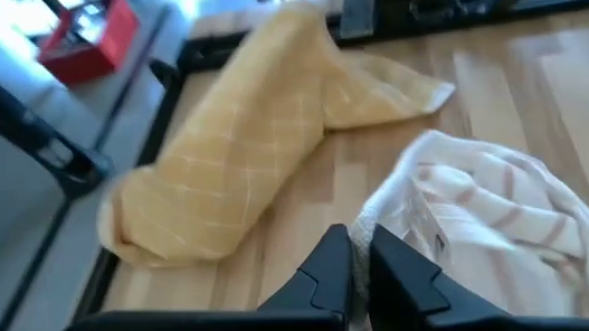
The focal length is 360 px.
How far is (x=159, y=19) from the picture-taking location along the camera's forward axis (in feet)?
8.654

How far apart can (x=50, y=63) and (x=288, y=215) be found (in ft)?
8.363

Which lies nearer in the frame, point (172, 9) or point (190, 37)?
point (190, 37)

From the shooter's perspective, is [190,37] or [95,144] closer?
[190,37]

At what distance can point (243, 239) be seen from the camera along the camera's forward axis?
42.4 cm

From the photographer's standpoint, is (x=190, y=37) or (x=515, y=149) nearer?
(x=515, y=149)

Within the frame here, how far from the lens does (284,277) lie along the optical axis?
0.382 m

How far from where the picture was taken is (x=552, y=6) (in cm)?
48.7

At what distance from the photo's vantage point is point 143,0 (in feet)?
9.488

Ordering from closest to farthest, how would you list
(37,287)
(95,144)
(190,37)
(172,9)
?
(190,37), (37,287), (95,144), (172,9)

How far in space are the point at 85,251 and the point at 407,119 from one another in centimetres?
150.5

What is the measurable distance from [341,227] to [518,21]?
0.544 m

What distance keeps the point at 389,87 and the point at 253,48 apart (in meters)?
0.180

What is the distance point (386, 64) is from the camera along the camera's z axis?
521 mm

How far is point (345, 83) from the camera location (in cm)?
49.3

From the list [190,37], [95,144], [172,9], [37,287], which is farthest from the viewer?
[172,9]

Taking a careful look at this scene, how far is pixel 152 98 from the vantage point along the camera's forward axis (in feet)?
6.848

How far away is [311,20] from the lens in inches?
18.50

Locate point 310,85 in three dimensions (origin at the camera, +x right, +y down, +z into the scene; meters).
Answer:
(0.021, -0.103, 0.471)

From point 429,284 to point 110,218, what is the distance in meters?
0.447

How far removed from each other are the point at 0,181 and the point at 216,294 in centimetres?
215.1

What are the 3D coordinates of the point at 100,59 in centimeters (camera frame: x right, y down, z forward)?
(-121.2, -65.8, 233.8)

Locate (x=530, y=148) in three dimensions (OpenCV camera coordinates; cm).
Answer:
(25.9, -1.9, 38.1)
